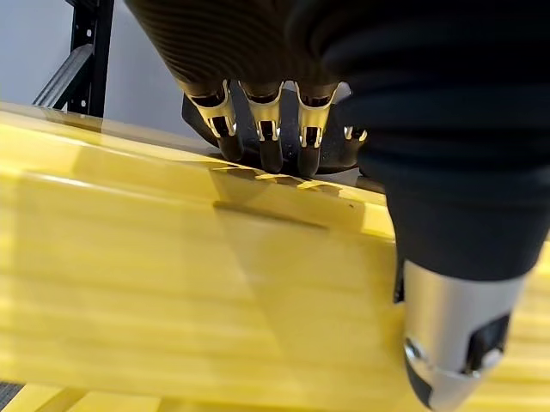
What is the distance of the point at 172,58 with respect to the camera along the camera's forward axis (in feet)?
0.276

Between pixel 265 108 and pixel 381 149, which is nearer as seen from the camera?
pixel 381 149

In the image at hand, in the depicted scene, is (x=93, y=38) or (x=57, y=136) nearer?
(x=57, y=136)

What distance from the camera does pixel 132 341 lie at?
8.1 cm

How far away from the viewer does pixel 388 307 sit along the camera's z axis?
85 millimetres

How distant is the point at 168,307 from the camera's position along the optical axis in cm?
8.1

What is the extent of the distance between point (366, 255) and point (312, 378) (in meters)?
0.044

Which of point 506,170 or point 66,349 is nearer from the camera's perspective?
point 506,170

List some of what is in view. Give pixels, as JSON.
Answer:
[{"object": "dark metal rack", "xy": [90, 51]}, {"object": "pale wall", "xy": [147, 77]}]

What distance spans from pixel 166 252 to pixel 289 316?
42 mm

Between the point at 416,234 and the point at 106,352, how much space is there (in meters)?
0.093

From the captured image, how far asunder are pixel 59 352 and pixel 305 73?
11.1cm

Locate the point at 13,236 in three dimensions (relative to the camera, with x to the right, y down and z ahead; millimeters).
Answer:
(-74, 4, 74)

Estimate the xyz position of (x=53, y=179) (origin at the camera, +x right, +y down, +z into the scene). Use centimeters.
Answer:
(-6.2, -1.1, 7.3)

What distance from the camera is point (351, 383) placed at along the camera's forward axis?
0.088m

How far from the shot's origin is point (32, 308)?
0.077m

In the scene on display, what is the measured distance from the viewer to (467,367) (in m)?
0.071

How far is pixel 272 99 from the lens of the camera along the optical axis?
145 millimetres
